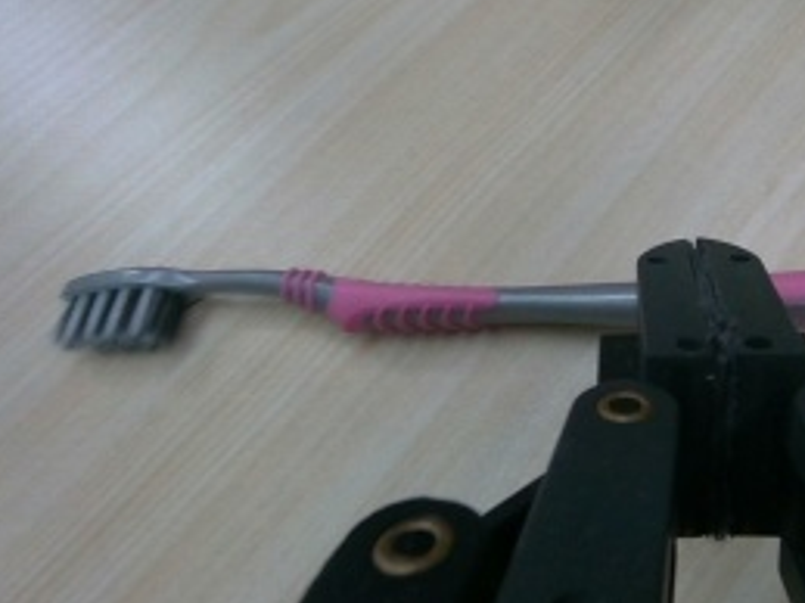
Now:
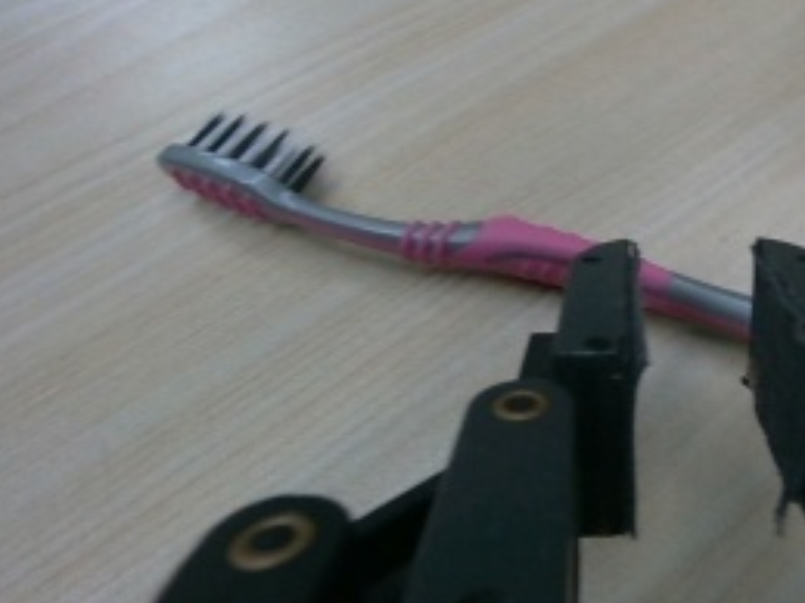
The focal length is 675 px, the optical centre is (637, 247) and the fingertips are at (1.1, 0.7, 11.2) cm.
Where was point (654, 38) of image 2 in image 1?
[491, 12]
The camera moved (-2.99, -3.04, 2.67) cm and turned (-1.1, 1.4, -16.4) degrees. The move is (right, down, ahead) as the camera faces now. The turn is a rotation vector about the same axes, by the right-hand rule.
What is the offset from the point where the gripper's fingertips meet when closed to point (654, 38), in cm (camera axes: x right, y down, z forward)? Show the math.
In image 1: (491, 12)
Lens distortion: small
With the camera's turn undone = (491, 12) rotated by (1.1, -1.4, 16.4) degrees = (548, -38)
Parallax in x = 548 − 654 = -106 px
Pixels from centre = 548 − 637 = -89 px
Depth = (focal length × move right − pixels from centre × move ahead) / parallax = (675 × (-2.99) − (-89) × 2.67) / (-106) = (-2018.25 − (-237.63)) / (-106) = -1780.62 / (-106) = 16.8 cm
Right of the camera = (x − centre x) × depth / focal length = (654 − 637) × 16.8 / 675 = 0.4 cm
Down from the camera = (y − centre y) × depth / focal length = (38 − 247) × 16.8 / 675 = -5.2 cm
From the fingertips = (right, down, depth) − fingertips = (0.4, -5.2, 16.8) − (1.1, 0.7, 11.2) = (-0.7, -5.9, 5.6) cm
Between the fingers? no
